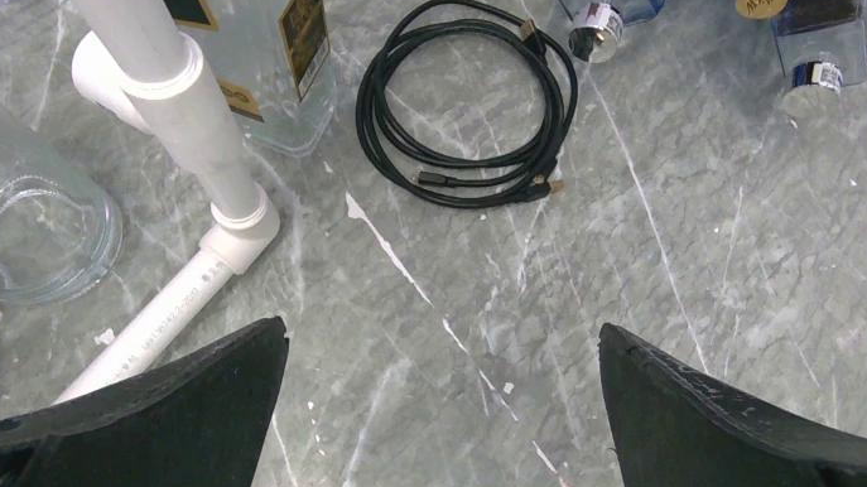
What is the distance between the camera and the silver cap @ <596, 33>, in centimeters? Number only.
35.6
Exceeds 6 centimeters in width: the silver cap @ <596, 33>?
No.
